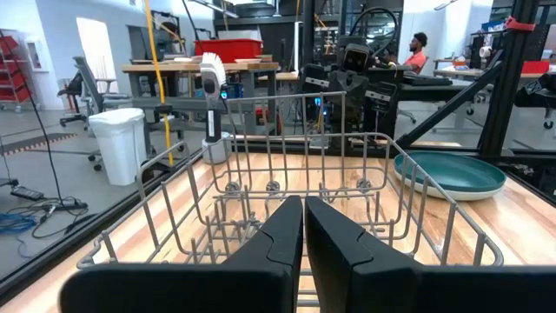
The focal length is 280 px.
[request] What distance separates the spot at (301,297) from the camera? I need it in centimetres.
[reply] 31.0 centimetres
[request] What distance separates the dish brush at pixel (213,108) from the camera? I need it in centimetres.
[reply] 67.9 centimetres
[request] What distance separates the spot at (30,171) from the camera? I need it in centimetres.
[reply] 287.1 centimetres
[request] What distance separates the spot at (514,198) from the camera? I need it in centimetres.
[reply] 51.0 centimetres
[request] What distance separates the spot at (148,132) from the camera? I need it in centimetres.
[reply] 276.1 centimetres
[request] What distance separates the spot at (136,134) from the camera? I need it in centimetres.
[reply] 255.8 centimetres
